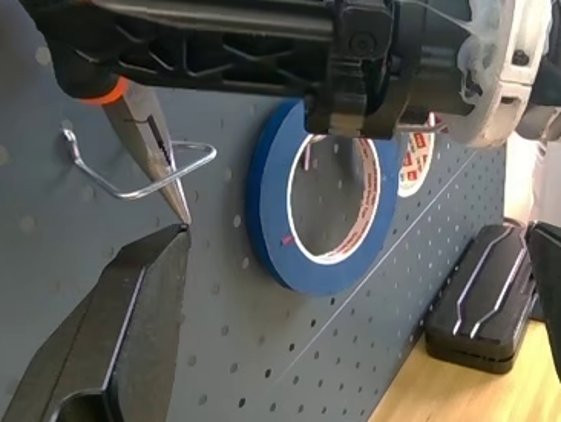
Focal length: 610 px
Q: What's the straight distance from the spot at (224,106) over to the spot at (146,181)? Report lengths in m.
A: Roughly 0.058 m.
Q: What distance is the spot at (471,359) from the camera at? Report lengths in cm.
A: About 52.7 cm.
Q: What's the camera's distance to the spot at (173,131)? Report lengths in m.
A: Approximately 0.258 m.
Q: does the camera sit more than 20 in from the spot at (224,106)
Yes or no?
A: No
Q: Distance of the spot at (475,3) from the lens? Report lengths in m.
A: It's about 0.169 m away.
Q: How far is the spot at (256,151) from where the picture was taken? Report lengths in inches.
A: 12.0 in or so.
